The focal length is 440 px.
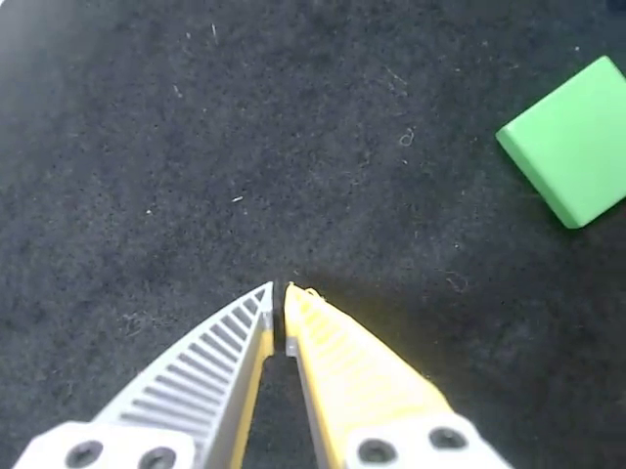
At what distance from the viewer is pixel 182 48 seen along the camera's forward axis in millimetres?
135

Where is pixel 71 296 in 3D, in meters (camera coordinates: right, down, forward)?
(-0.070, 0.021, 0.136)

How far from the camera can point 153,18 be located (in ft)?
0.444

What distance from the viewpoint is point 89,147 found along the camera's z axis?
0.446ft

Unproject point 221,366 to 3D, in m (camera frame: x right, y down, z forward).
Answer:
(-0.017, 0.029, 0.094)

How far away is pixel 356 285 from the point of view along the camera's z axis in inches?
5.24

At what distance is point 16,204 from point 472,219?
138 millimetres

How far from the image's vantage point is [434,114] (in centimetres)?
13.2

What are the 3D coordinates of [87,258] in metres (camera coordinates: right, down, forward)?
(-0.066, 0.009, 0.136)

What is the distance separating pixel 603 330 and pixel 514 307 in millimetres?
27

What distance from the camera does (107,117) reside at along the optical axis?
5.34 inches

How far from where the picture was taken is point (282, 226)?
134mm

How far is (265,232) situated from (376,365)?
56 millimetres

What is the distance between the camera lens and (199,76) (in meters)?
0.135

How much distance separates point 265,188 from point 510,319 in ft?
0.270

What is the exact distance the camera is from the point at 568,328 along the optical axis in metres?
0.131

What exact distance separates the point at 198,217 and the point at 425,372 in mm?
83
